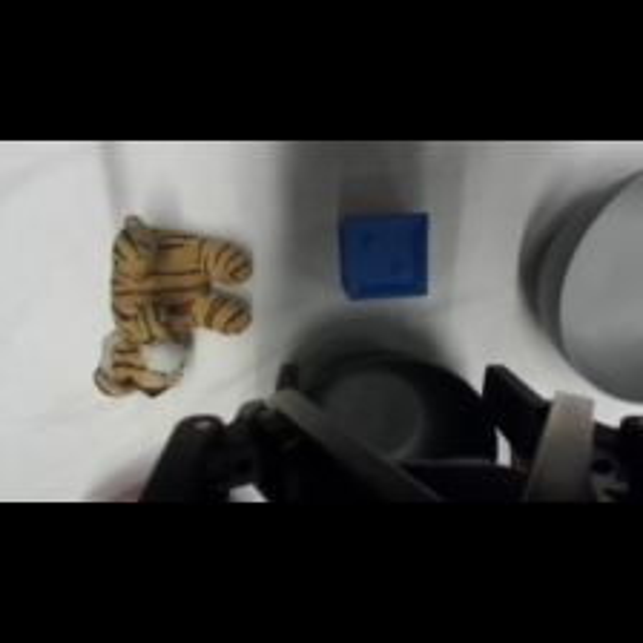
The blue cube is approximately 5.6 cm in width.
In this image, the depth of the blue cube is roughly 23.5 cm.
